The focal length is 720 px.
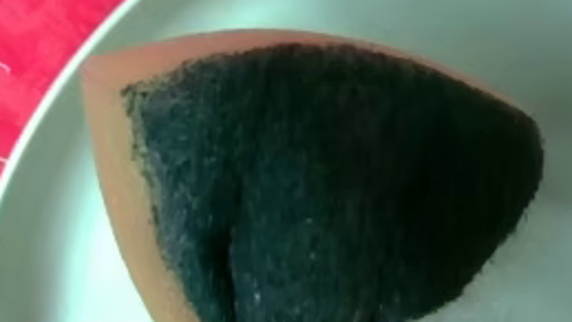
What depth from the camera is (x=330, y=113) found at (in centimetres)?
8.0

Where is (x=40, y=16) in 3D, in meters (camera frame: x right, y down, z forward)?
(-0.044, -0.026, 0.130)

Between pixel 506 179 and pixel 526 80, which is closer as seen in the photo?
pixel 506 179

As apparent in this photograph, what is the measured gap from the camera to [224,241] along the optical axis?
8.2cm

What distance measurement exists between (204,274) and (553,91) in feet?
0.34

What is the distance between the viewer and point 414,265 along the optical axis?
0.09 meters

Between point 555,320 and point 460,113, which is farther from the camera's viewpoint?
point 555,320

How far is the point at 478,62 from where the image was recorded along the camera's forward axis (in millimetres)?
150

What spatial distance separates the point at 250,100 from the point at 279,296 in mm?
22

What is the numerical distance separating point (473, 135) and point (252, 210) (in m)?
0.03

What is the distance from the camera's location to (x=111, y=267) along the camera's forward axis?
0.14 m

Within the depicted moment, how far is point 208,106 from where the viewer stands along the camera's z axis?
80 millimetres

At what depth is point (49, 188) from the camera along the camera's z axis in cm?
13.6

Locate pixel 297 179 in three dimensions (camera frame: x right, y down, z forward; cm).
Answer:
(0.1, 0.2, 8.0)

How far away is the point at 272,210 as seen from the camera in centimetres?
8.0

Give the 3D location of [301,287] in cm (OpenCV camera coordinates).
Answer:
(0.2, 1.4, 8.1)

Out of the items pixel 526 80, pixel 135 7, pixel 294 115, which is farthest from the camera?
pixel 526 80

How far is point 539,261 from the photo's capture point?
6.40 inches

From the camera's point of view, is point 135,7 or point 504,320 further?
point 504,320

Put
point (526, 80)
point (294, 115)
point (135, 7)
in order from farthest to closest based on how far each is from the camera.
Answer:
point (526, 80) > point (135, 7) > point (294, 115)

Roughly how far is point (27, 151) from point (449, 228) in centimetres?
8.1

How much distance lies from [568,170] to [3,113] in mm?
119

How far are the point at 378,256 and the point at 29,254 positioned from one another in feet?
0.27
